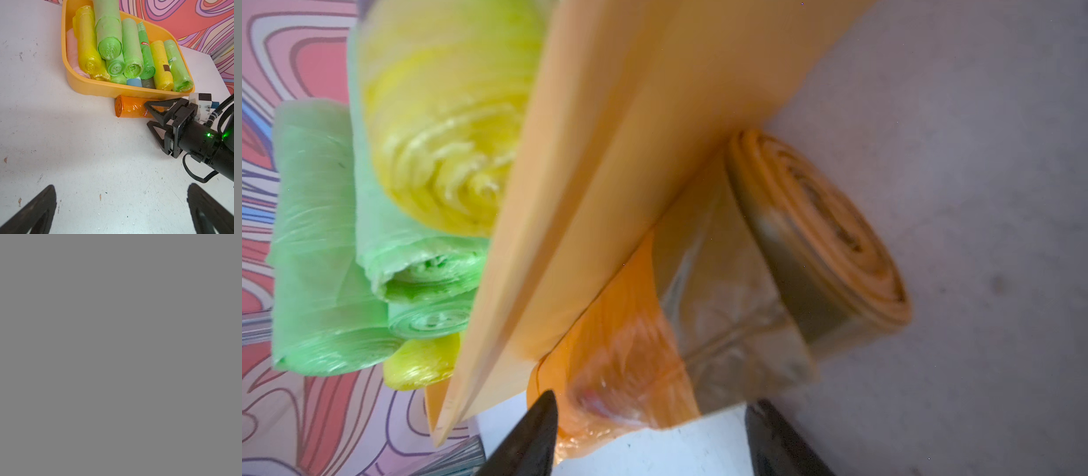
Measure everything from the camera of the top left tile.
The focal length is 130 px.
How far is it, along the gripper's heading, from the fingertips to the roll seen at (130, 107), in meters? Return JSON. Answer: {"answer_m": 0.207}
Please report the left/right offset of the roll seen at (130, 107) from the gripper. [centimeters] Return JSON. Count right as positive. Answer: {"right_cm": 2.2}
